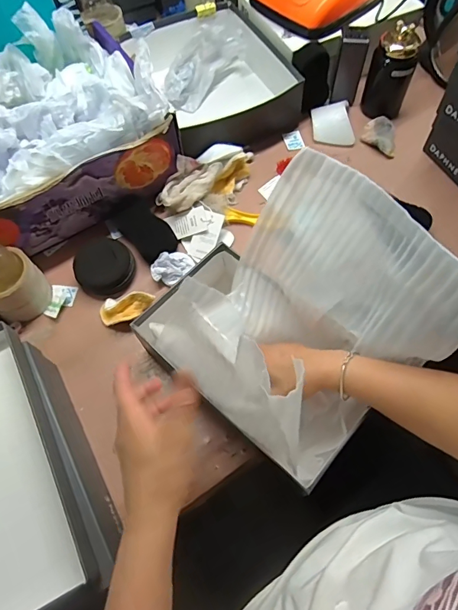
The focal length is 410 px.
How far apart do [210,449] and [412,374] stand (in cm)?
27.8

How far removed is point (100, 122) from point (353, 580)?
0.622 metres

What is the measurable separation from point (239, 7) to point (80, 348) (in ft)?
2.415

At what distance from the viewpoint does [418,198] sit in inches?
28.37

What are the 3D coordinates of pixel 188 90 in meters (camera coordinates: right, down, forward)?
(-0.079, -0.423, 0.806)

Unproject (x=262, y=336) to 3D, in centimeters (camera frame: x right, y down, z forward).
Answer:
(4.5, 4.3, 56.6)

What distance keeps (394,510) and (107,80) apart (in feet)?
2.418

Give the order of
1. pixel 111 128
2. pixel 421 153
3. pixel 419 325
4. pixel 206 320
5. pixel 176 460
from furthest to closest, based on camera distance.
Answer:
pixel 421 153 > pixel 111 128 > pixel 206 320 > pixel 419 325 > pixel 176 460

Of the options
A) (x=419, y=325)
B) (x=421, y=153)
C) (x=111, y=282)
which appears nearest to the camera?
(x=419, y=325)

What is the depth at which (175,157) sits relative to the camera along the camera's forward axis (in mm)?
680

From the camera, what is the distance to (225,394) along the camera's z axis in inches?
18.75

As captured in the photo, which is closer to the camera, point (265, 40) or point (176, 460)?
point (176, 460)

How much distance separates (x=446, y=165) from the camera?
716 mm

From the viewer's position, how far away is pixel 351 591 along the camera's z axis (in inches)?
14.09

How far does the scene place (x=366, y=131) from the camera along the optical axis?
0.762 metres

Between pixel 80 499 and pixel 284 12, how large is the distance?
2.724 feet

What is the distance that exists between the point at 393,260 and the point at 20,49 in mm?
670

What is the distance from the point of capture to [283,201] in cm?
50.3

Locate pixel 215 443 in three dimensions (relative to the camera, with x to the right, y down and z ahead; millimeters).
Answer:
(-18, 185, 556)

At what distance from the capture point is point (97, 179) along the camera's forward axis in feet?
2.070

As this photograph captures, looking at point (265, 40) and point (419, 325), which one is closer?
point (419, 325)

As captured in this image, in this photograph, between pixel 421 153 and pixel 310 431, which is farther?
pixel 421 153

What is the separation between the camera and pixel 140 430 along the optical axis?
13.94 inches
